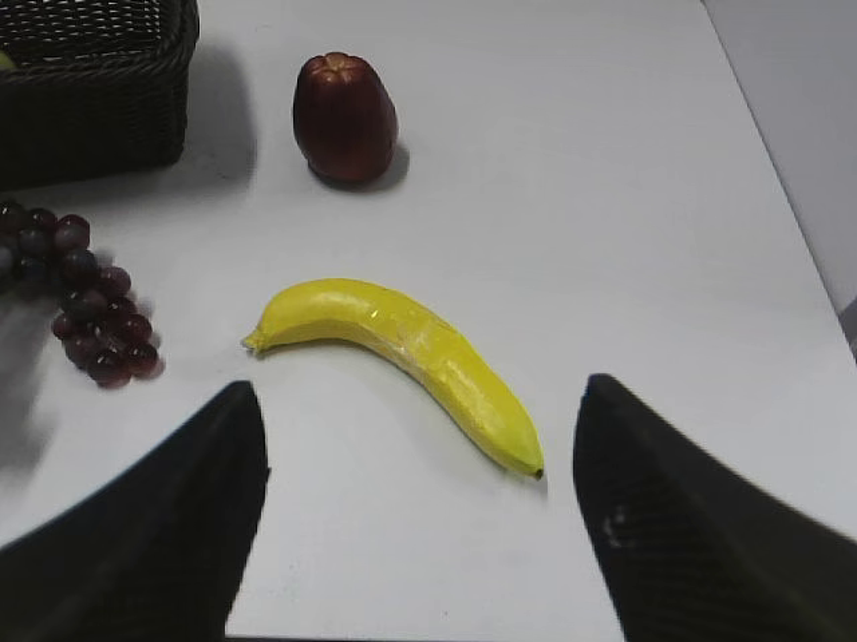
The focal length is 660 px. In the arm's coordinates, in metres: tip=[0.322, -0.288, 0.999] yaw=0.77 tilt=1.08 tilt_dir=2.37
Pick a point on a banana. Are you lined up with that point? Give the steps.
Banana: pixel (403, 363)
Spot straight below the gripper: (443, 639)
Offset right in the picture ≈ -0.016 m
Offset up in the picture ≈ 0.120 m
Picture right, in the arm's axes = (cos(yaw), sin(yaw)) = (cos(0.77), sin(0.77)) = (0.718, 0.696)
Picture up, in the arm's axes = (-sin(yaw), cos(yaw)) = (-0.696, 0.718)
Move = offset right × picture right + offset up × picture up = -0.016 × (0.718, 0.696) + 0.120 × (-0.696, 0.718) = (-0.095, 0.075) m
Target = tip + move = (0.322, -0.288) + (-0.095, 0.075) = (0.227, -0.213) m
Length of the move = √((-0.095)² + 0.075²) = 0.121 m
Lined up (within 0.02 m)? 0.121 ≥ 0.02, so no
